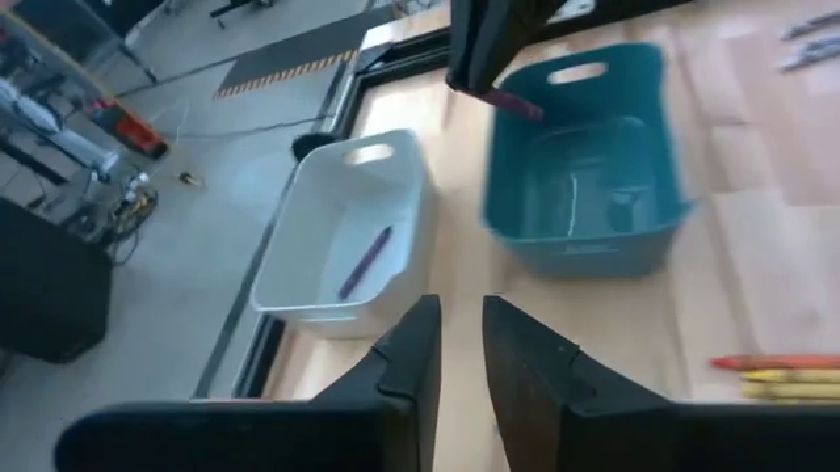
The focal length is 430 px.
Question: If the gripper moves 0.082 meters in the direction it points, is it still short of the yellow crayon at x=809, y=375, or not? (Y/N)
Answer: Y.

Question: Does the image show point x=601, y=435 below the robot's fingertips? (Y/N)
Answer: Y.

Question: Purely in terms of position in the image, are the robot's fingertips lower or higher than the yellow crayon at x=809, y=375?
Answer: Higher.

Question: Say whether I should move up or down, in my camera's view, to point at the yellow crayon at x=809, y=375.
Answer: down

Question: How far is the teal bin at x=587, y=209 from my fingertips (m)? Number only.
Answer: 0.308

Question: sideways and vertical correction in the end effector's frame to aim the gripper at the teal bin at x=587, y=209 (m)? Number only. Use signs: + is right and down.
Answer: [0.136, 0.049]

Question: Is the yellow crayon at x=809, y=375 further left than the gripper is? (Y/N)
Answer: N.

